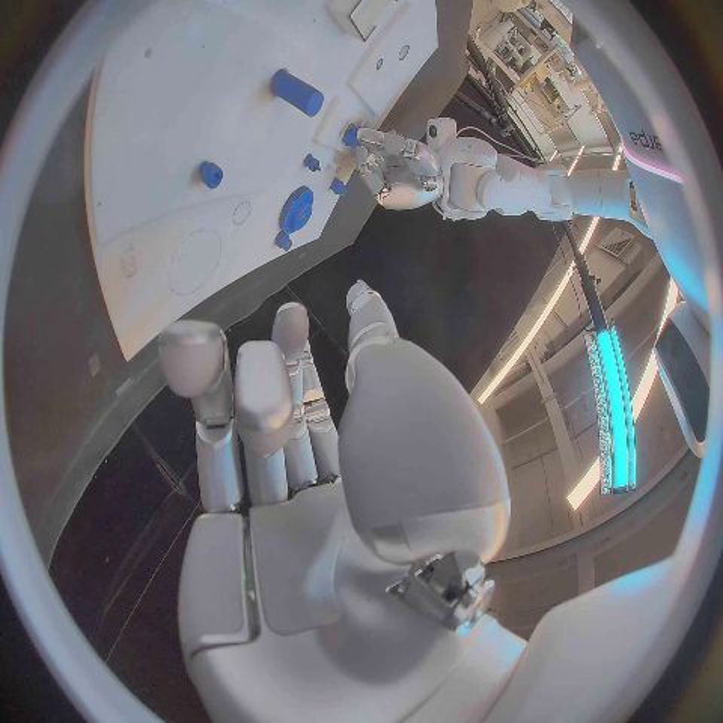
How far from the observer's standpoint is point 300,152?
17.7 cm

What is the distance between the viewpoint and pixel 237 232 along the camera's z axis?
7.11 inches

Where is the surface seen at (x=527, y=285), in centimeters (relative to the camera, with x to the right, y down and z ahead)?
(107.8, -38.0, 96.0)

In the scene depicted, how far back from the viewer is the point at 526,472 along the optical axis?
1.770 m

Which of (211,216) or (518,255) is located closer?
(211,216)

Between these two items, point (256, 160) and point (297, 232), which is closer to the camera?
point (256, 160)

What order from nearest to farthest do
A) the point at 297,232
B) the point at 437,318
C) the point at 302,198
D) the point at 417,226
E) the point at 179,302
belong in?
1. the point at 179,302
2. the point at 302,198
3. the point at 297,232
4. the point at 417,226
5. the point at 437,318

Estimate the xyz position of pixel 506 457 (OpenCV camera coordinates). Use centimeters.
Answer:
(191.3, 96.9, 202.6)

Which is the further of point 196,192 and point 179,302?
point 179,302

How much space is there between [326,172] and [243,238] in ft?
0.499

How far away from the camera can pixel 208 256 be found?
0.162m

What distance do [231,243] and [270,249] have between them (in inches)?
3.62

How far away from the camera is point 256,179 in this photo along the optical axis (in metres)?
0.148

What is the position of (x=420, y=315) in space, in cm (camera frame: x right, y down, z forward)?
(36.0, -20.1, 106.3)

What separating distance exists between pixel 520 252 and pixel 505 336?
42.8cm

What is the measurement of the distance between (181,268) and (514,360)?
8.304ft

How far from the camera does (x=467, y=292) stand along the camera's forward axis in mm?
1002

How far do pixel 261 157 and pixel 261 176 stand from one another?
0.021 meters

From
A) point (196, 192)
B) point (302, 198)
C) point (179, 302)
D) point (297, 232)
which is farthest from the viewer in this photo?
point (297, 232)

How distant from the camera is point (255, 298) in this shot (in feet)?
1.078

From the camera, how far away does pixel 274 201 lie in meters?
0.202

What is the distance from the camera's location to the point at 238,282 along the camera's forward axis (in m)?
0.252

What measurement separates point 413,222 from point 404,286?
0.270m
